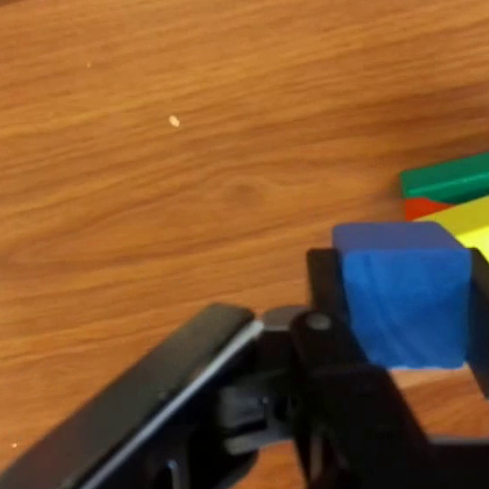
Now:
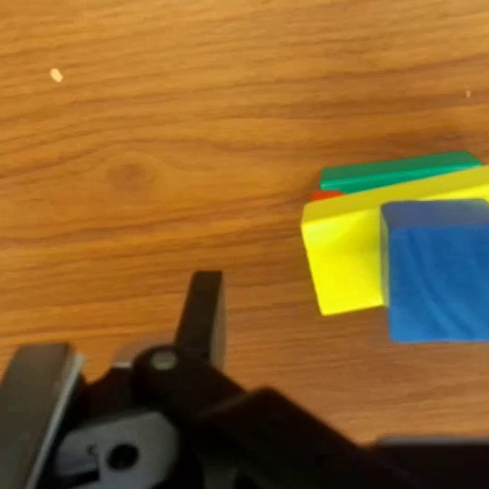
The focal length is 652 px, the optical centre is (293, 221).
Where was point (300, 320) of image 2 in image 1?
hidden
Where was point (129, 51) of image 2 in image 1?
[234, 95]
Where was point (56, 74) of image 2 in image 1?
[174, 120]
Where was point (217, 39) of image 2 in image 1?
[307, 79]
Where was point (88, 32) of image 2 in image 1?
[198, 84]
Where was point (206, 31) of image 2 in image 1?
[297, 73]
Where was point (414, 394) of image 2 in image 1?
hidden
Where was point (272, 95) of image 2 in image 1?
[355, 118]
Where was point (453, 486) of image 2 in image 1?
on the gripper
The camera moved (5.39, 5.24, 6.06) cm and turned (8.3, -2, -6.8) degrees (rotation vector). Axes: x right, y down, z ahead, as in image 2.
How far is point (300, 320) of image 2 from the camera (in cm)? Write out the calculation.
Same point in image 1: hidden, so can't triangulate
Depth: about 29.0 cm
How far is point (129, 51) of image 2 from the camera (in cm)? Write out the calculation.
Same point in image 1: (234, 95)
Lens distortion: small
Without the rotation = (234, 95) rotated by (-8.3, 2, 6.8) degrees = (267, 186)
Disparity in x = 267 - 129 = 138 px
Pixels from centre = 267 - 293 = -26 px
Depth = (focal length * move right - pixels from centre * move ahead) / disparity = (652 * 5.39 - (-26) * 6.06) / 138 = (3514.28 - (-157.56)) / 138 = 3671.84 / 138 = 26.6 cm
